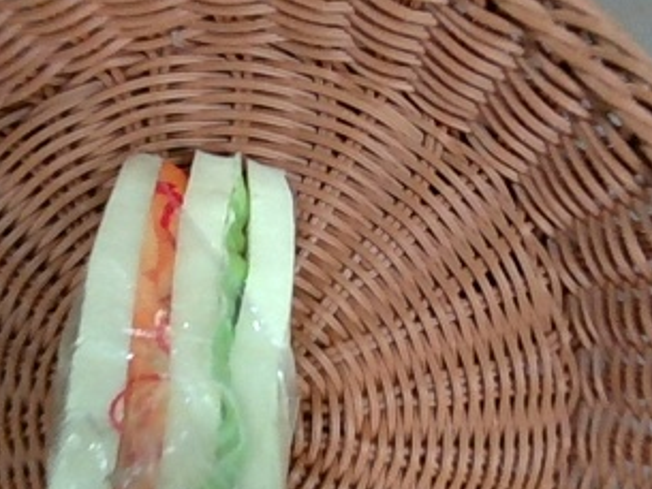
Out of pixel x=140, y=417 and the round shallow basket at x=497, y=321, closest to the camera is pixel x=140, y=417.
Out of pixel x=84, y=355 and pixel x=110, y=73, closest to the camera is pixel x=84, y=355.
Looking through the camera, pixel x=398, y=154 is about 24.4 cm away.
